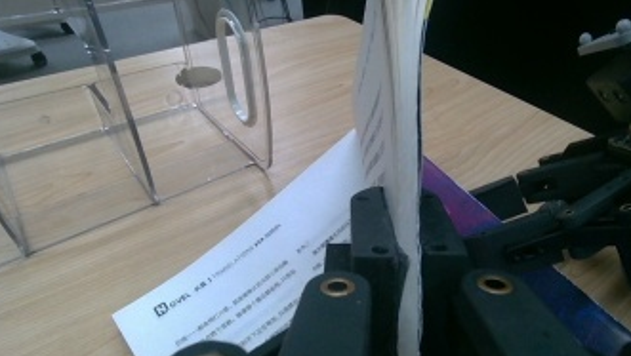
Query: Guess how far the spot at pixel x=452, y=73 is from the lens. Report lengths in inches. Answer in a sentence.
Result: The range from the camera to the spot at pixel x=452, y=73 is 18.4 in.
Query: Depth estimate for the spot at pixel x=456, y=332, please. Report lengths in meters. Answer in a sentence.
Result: From where the picture was taken, the spot at pixel x=456, y=332 is about 0.073 m away.
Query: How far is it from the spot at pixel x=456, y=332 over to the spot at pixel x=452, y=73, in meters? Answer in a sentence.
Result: The actual distance between the spot at pixel x=456, y=332 and the spot at pixel x=452, y=73 is close to 0.442 m.
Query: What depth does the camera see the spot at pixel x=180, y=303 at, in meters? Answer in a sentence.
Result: Relative to the camera, the spot at pixel x=180, y=303 sits at a depth of 0.231 m.
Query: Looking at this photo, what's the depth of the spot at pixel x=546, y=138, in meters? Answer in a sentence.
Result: The estimated depth of the spot at pixel x=546, y=138 from the camera is 0.369 m.
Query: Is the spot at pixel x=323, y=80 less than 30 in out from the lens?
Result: Yes.
